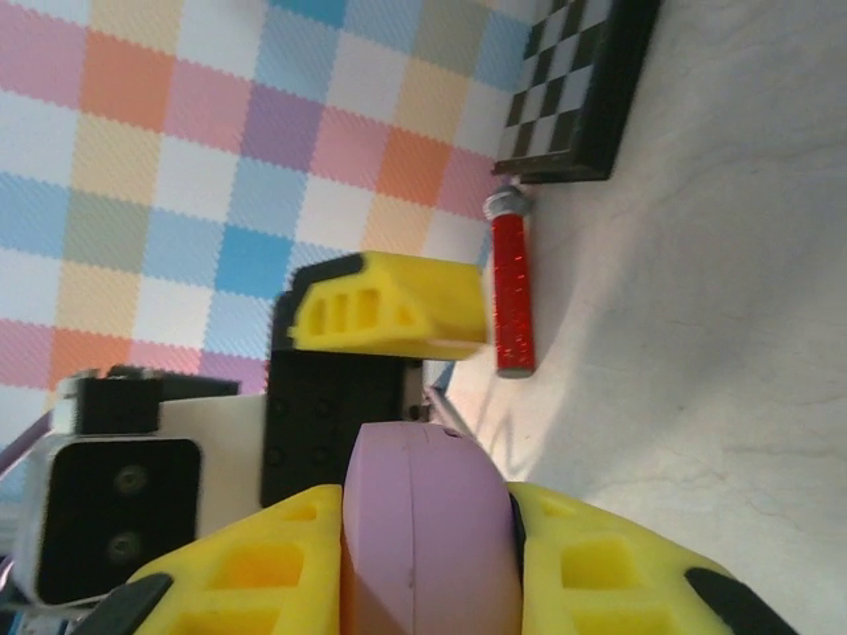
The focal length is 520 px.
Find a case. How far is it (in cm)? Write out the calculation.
Pixel: (426, 529)
Opposite edges: (342, 528), (514, 528)
Span in pixels = 514 - 342 = 172 px
Actual span ~ 2.5 cm
Depth = focal length * actual span / span in pixels = 520 * 2.5 / 172 = 7.6 cm
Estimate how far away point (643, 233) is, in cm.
43.3
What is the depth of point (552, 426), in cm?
50.2
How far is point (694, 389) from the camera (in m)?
0.359
